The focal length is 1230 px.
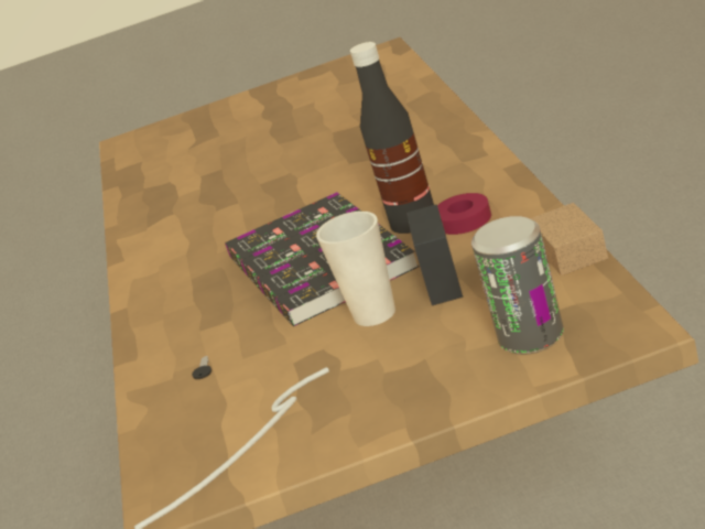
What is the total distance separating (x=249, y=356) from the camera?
4.405 feet

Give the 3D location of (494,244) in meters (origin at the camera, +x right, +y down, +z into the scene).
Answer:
(0.132, -0.019, 1.148)

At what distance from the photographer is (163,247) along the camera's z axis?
166.0cm

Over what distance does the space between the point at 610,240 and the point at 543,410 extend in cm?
163.6

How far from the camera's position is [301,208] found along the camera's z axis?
1.590m

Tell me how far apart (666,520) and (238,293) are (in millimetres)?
850

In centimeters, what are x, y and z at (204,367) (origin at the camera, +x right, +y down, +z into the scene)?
(-16.2, 11.3, 134.3)

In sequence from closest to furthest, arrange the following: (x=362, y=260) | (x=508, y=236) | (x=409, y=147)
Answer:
(x=508, y=236) < (x=362, y=260) < (x=409, y=147)

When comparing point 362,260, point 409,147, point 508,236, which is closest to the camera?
point 508,236

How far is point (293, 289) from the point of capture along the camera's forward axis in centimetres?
140.3

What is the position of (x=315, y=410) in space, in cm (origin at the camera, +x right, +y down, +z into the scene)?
(-3.6, 14.4, 121.5)

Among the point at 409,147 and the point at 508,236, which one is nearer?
the point at 508,236

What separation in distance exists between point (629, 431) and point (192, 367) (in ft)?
3.388

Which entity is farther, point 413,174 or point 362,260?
point 413,174

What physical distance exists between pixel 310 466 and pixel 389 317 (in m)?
0.244

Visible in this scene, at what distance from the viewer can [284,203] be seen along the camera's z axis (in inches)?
65.86

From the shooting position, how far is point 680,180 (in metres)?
2.868

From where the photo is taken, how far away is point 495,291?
3.824 feet

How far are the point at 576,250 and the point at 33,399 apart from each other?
6.066 feet

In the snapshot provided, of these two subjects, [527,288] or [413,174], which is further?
[413,174]

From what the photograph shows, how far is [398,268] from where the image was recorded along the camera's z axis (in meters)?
1.401

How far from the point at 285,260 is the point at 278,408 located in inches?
11.24

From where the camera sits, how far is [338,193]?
5.244 ft
